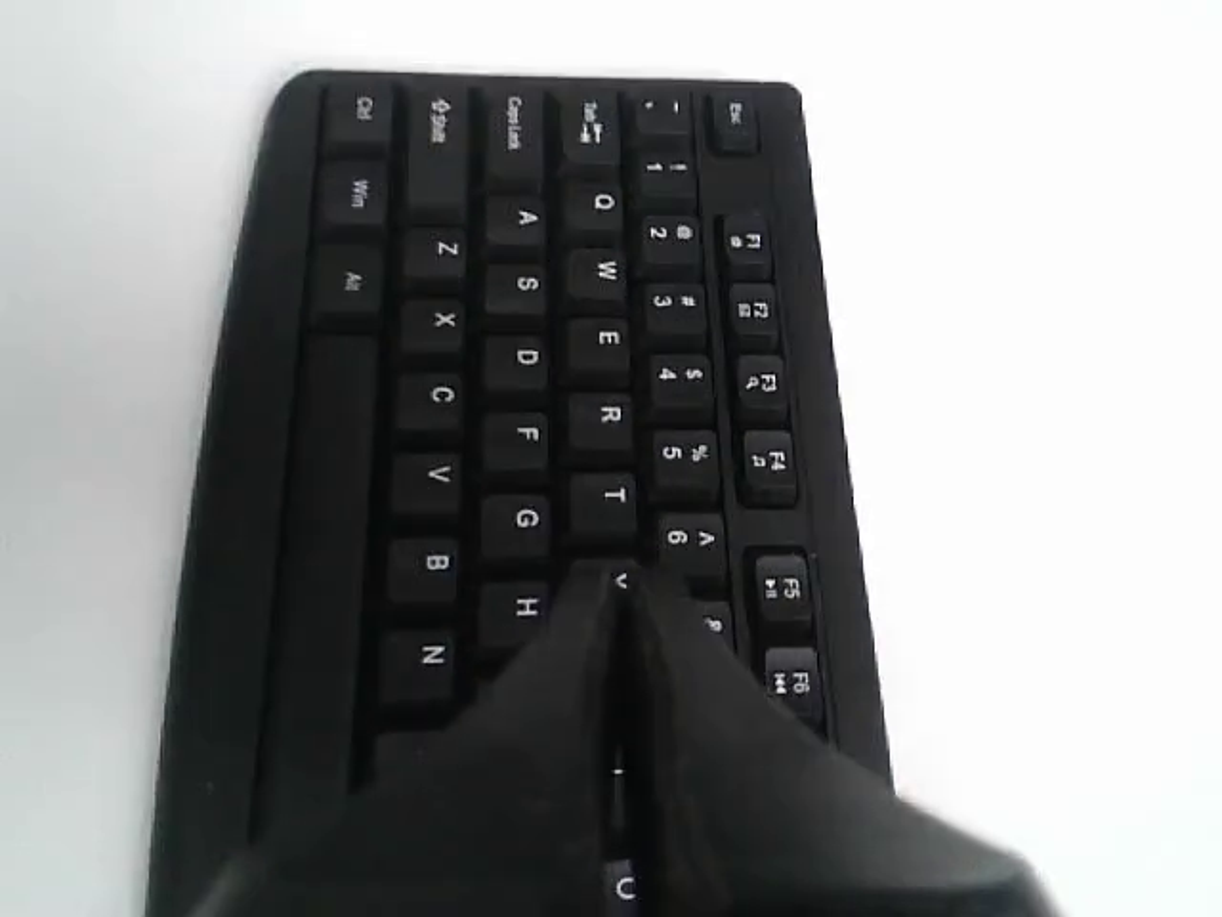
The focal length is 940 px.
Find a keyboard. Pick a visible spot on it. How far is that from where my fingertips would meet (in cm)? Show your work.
Where the fingertips would meet: at (622, 683), depth ≈ 12.0 cm
Keyboard: at (527, 339), depth ≈ 21.6 cm
Ahead = object depth − fingertip depth = 21.6 − 12.0 = 9.6 cm
Right of the fingertips ≈ -2.0 cm
Down from the fingertips ≈ -5.2 cm
Total distance = √(ahead² + right² + down²) = √(9.6² + (-2.0)² + (-5.2)²) = 11.1 cm
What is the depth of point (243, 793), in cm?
17.9
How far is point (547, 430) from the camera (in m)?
0.209
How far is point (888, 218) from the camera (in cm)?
26.7
